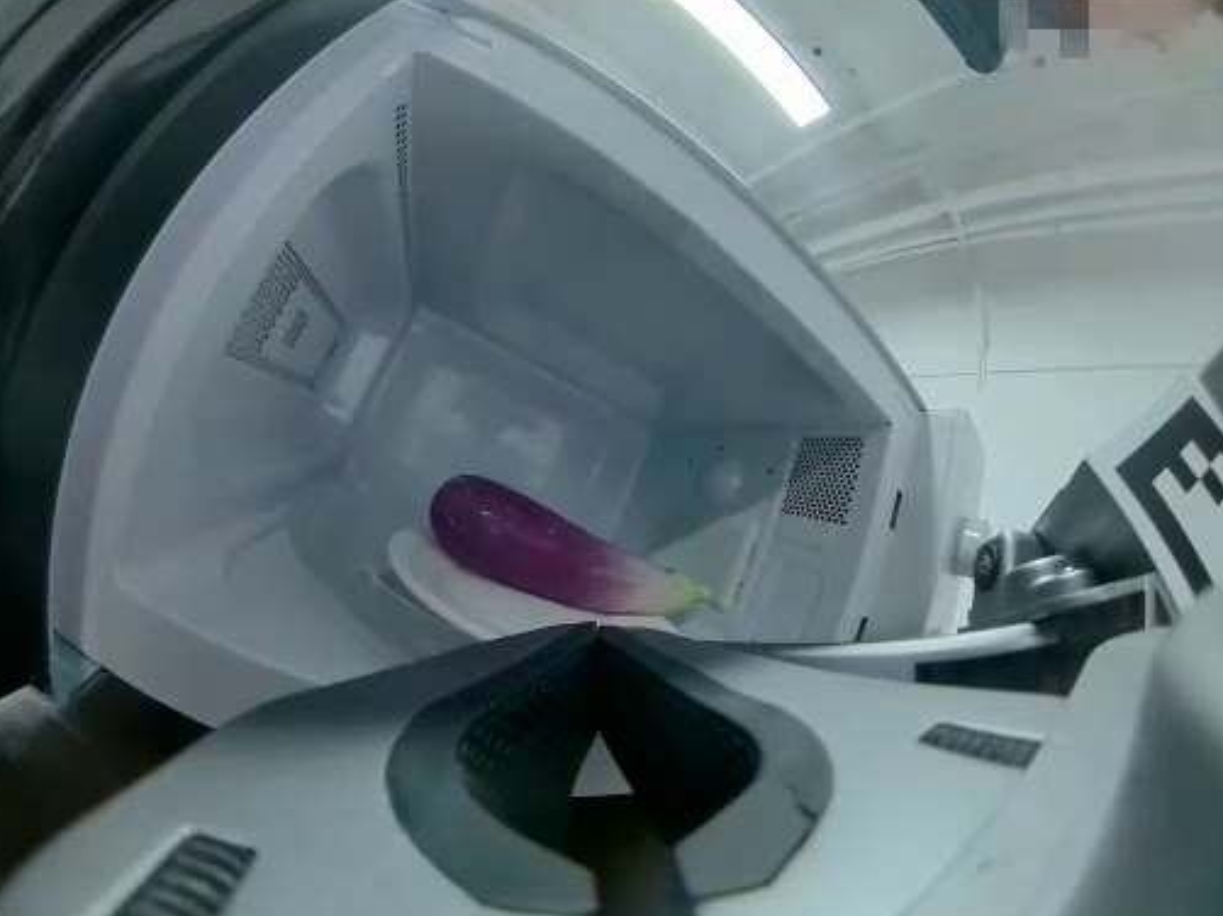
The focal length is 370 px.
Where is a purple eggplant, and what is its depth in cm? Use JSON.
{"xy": [495, 532], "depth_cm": 15.9}
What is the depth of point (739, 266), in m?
0.130
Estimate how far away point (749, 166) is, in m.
2.181
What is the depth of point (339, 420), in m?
0.261
